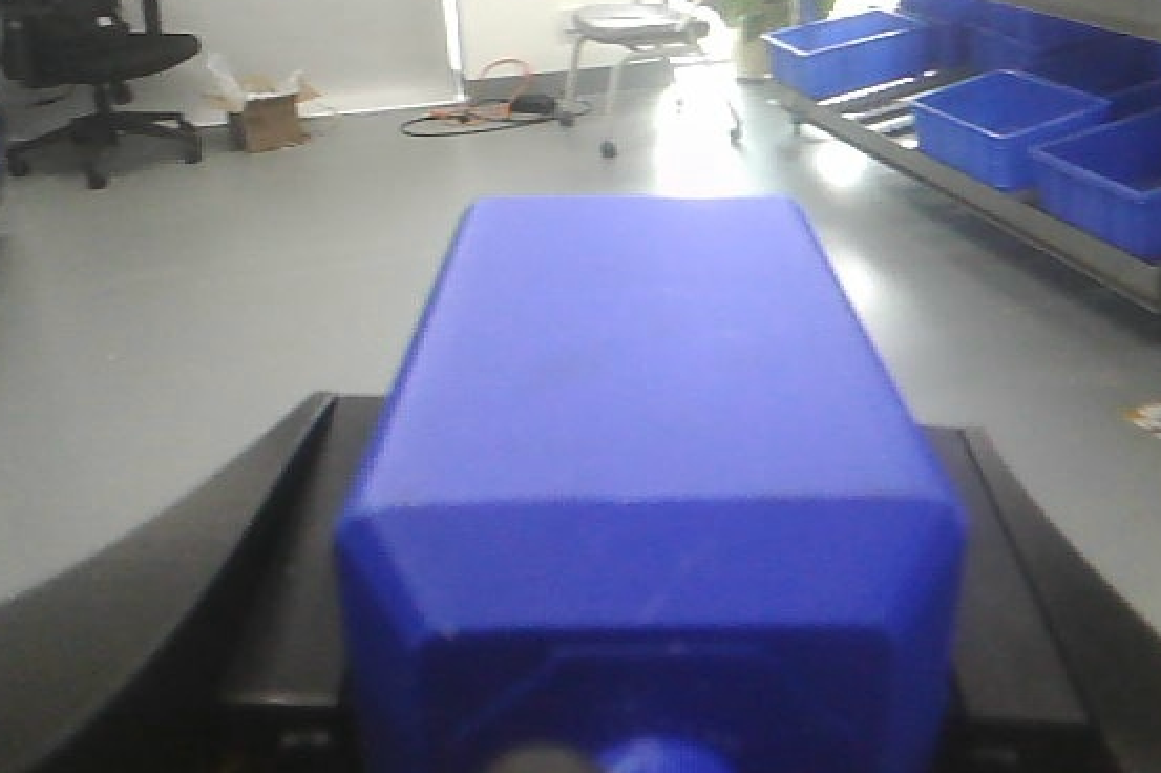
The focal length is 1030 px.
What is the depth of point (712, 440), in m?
0.081
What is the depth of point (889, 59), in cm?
324.6
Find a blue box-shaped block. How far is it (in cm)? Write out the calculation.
Location: (653, 505)
Edges: (349, 503), (958, 503)
Span in the image = 958 - 349 = 609 px
Physical span ≈ 4.4 cm
Depth = focal length × physical span / span in the image = 1030 × 4.4 / 609 = 7.4 cm
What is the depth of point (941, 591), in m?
0.073
